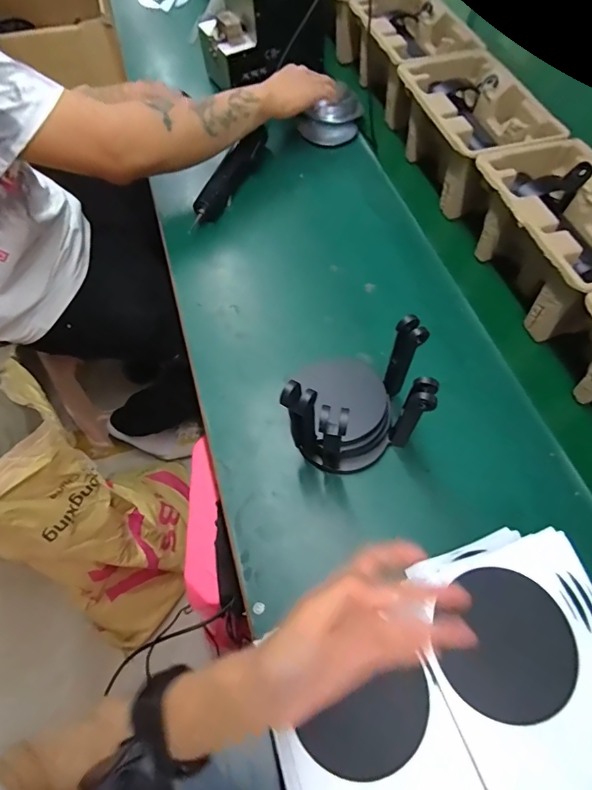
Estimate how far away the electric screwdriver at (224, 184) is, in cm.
65.8
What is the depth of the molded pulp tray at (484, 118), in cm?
64.3
